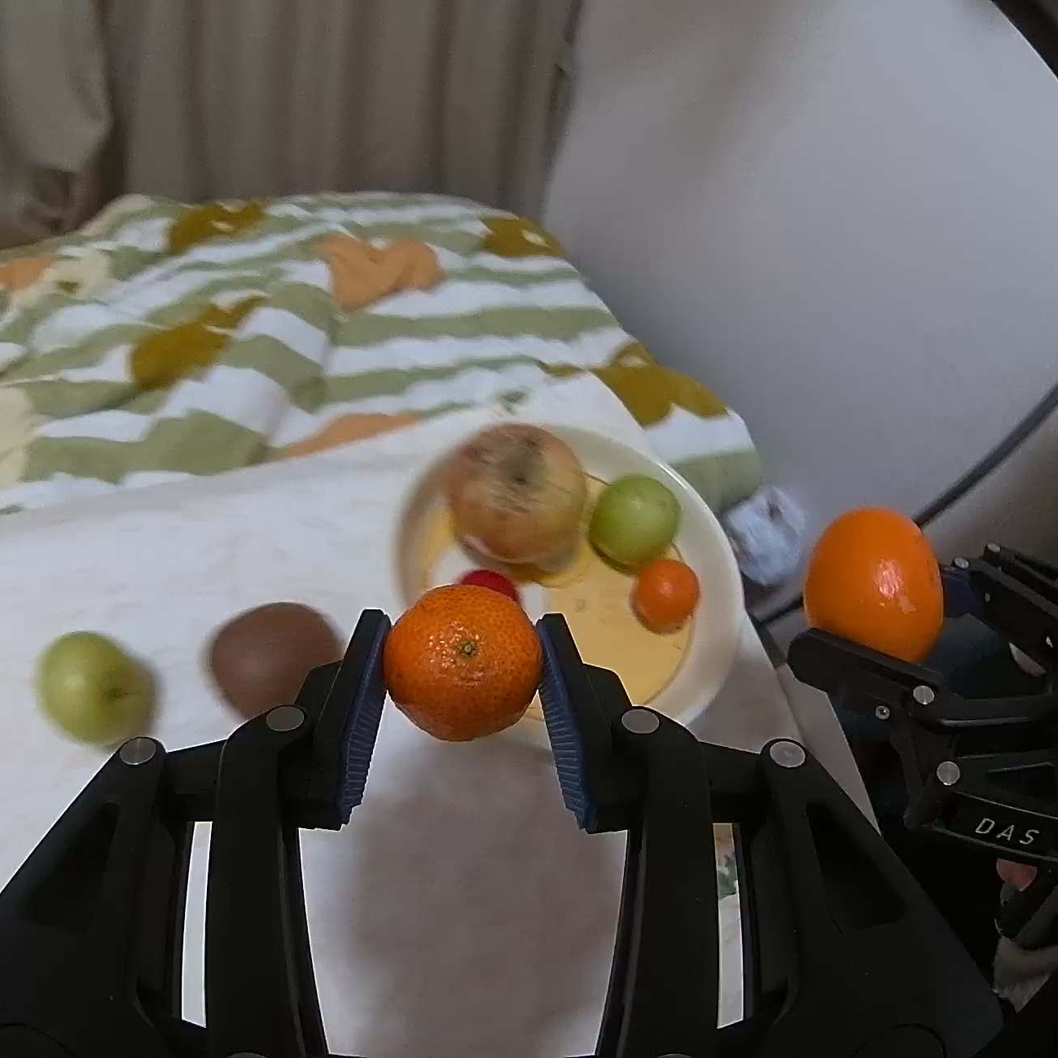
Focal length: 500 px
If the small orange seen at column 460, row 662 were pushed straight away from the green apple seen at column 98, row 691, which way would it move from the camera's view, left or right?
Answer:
right
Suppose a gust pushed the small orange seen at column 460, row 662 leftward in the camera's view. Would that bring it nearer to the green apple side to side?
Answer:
yes
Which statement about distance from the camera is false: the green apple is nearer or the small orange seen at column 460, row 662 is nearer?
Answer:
the green apple is nearer
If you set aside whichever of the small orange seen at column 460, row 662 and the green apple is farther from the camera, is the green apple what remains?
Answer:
no
